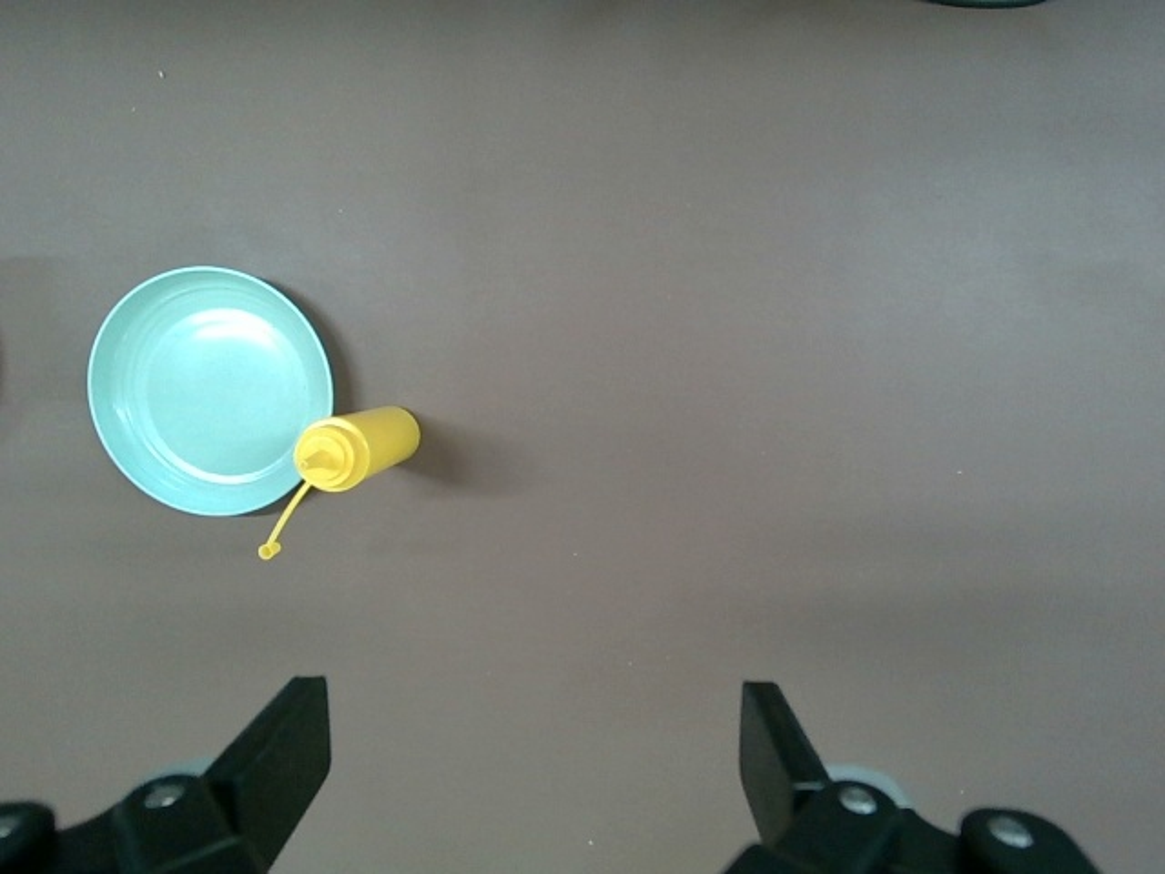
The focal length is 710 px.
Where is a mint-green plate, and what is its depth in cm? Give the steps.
Location: (208, 365)
Edges: (154, 496), (259, 280)
Apparent size = sqrt((259 - 154)**2 + (496 - 280)**2) = 240 px
True size ~ 20.0 cm
Depth = focal length * true size / apparent size = 710 * 20.0 / 240 = 59.2 cm
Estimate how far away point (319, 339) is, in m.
0.576
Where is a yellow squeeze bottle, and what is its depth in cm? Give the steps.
Location: (341, 450)
Edges: (300, 437), (339, 490)
Apparent size = sqrt((339 - 300)**2 + (490 - 437)**2) = 66 px
True size ~ 4.0 cm
Depth = focal length * true size / apparent size = 710 * 4.0 / 66 = 43.0 cm
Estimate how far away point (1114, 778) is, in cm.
60.1
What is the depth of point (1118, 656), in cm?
59.0
